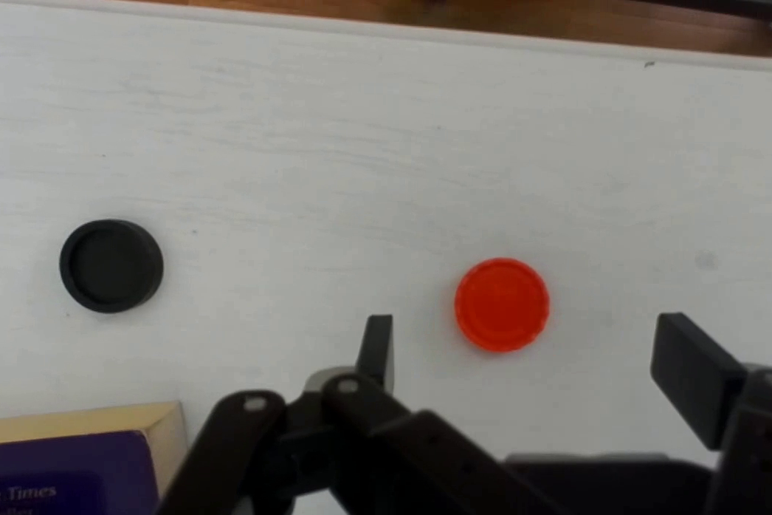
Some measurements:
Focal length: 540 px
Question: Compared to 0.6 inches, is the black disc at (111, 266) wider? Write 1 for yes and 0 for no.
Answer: 1

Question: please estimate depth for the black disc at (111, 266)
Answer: about 18.4 centimetres

